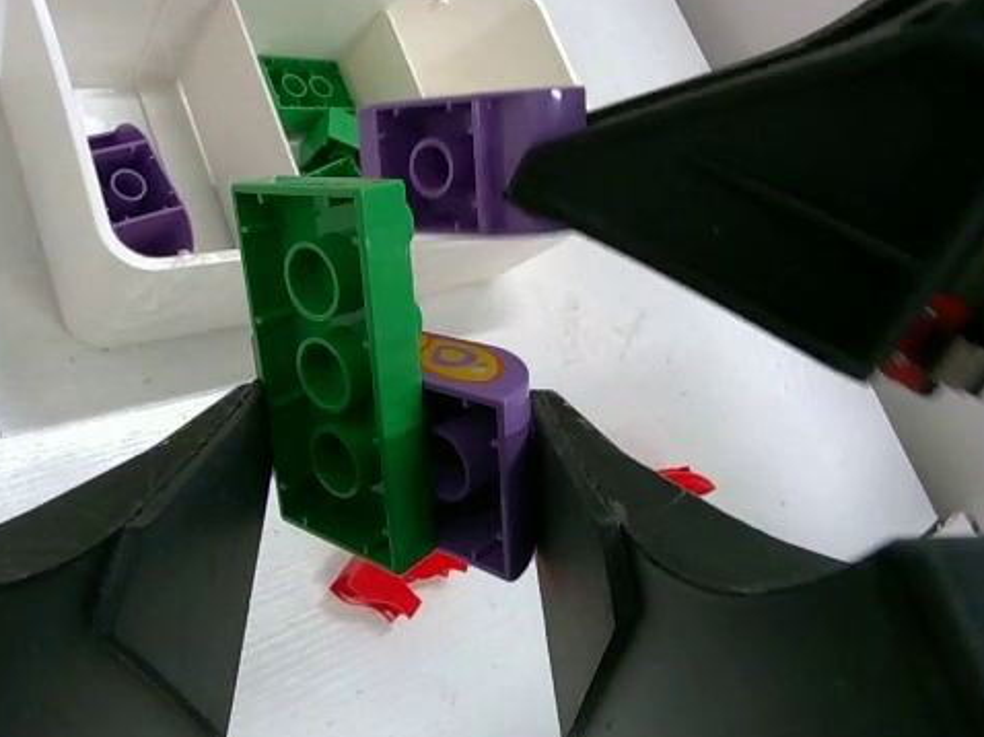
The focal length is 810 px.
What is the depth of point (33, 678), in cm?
6.2
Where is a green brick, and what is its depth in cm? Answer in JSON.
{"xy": [326, 243], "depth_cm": 12.2}
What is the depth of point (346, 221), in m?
0.123
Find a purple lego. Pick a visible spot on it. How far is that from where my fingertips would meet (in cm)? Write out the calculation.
Where the fingertips would meet: at (411, 406), depth ≈ 14.9 cm
Purple lego: at (453, 151), depth ≈ 17.7 cm
Forward = object depth − fingertip depth = 17.7 − 14.9 = 2.8 cm
Right of the fingertips ≈ 0.8 cm
Down from the fingertips ≈ -5.3 cm
Distance = √(forward² + right² + down²) = √(2.8² + 0.8² + (-5.3)²) = 6.0 cm
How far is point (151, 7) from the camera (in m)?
0.329
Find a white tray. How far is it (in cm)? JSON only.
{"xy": [143, 17], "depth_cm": 33.2}
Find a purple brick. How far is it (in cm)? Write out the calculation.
Pixel: (476, 383)
Edge pixels: (473, 342), (486, 568)
Size in pixels = √((486 − 473)² + (568 − 342)²) = 226 px
Actual size ≈ 3.8 cm
Depth = focal length × actual size ÷ size in pixels = 810 × 3.8 ÷ 226 = 13.6 cm
